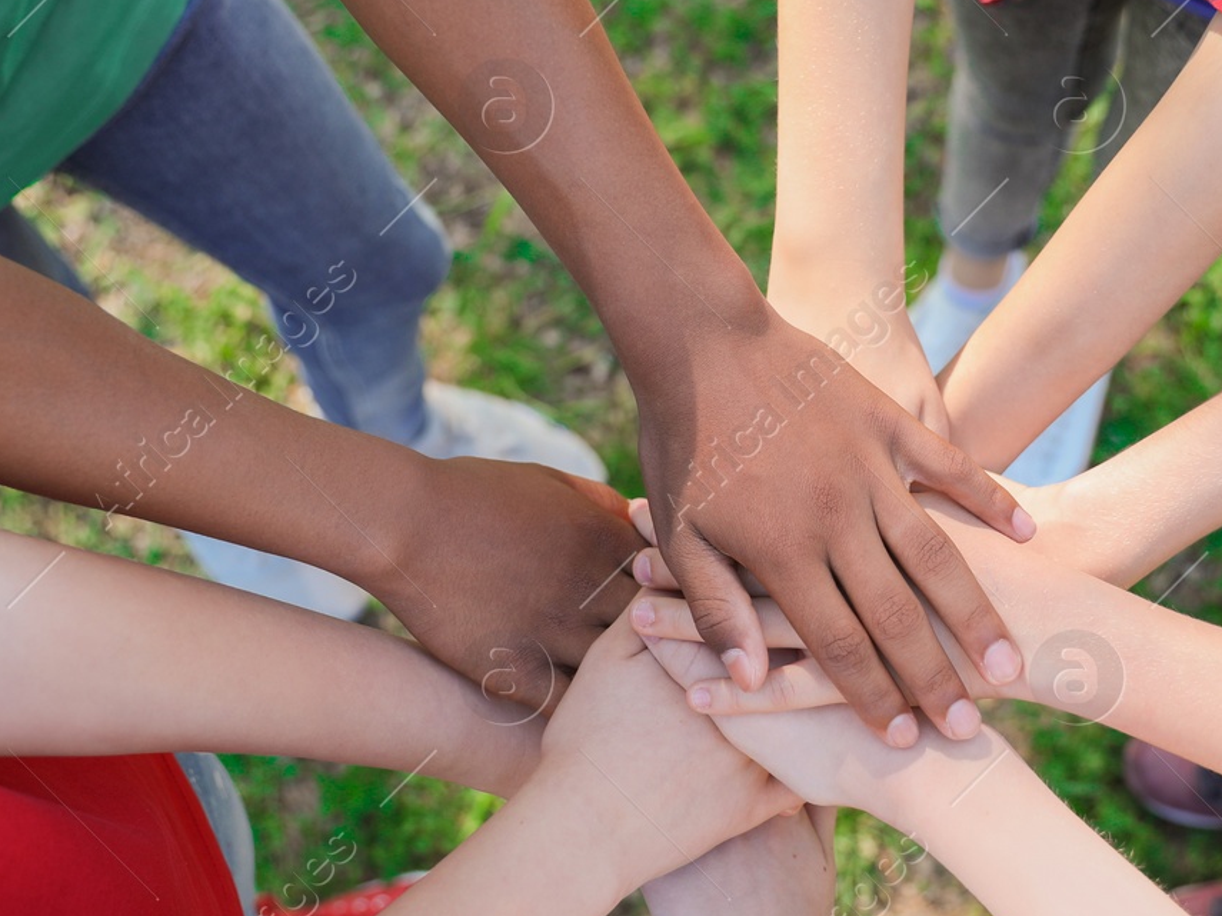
Estimate depth: the denim jeans at pixel 269,193. A rough figure will do. Answer: about 96 centimetres
Work out how far the dark shoe at pixel 1202,795 is from the camera's viewpoint. A rough figure will do. Answer: about 124 centimetres
